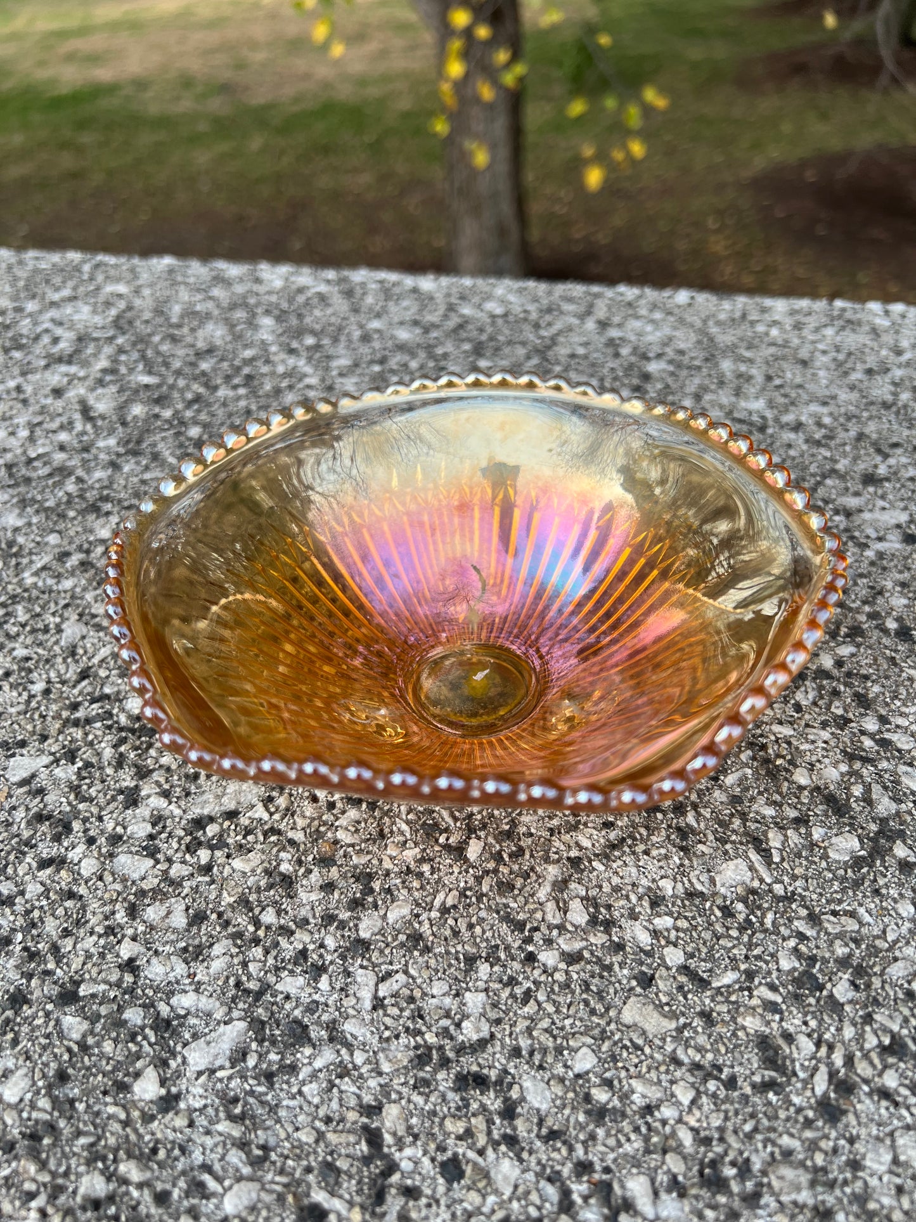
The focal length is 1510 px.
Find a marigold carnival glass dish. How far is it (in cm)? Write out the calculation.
Position in the image: (471, 594)
Opposite edges: (111, 606), (844, 582)
Size in pixels = sqrt((844 - 111)^2 + (606 - 582)^2) = 733 px
Physical size ≈ 19.1 cm
Depth = focal length * physical size / size in pixels = 1510 * 19.1 / 733 = 39.3 cm
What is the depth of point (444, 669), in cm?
39.9
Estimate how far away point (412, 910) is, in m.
0.358
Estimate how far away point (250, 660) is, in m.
0.376
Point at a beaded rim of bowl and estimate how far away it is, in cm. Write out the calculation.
Position in the image: (457, 782)
Opposite edges: (109, 630), (835, 605)
Size in pixels = sqrt((835 - 109)^2 + (630 - 605)^2) = 726 px
Physical size ≈ 15.9 cm
Depth = focal length * physical size / size in pixels = 1510 * 15.9 / 726 = 33.1 cm
